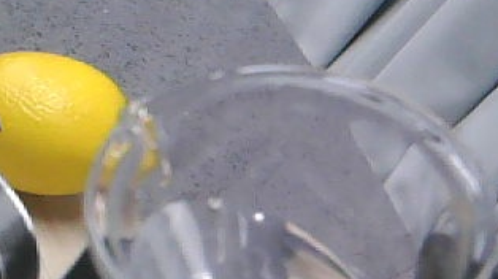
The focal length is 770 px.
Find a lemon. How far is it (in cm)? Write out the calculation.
Position in the image: (57, 107)
Edge pixels: (45, 53), (45, 194)
Size in the image = 194 - 53 = 141 px
Physical size ≈ 6.6 cm
Depth = focal length · physical size / size in the image = 770 · 6.6 / 141 = 36.0 cm
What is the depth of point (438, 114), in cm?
66.9
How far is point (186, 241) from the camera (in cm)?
11.6
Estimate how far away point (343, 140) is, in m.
0.112
